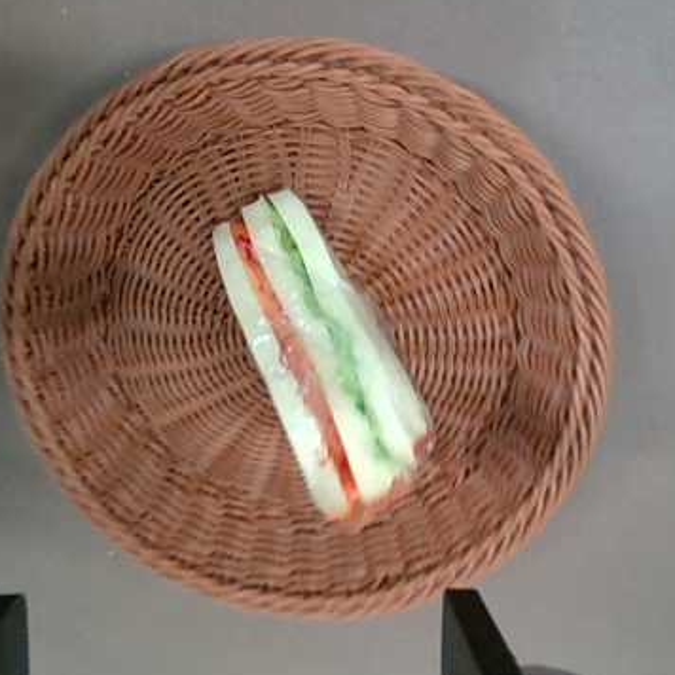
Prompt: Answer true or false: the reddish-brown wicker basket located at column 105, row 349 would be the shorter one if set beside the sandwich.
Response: False.

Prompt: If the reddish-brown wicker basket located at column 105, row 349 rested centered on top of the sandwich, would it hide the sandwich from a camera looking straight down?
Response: Yes.

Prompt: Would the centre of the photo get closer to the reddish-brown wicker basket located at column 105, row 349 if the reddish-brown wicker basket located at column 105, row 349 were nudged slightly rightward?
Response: Yes.

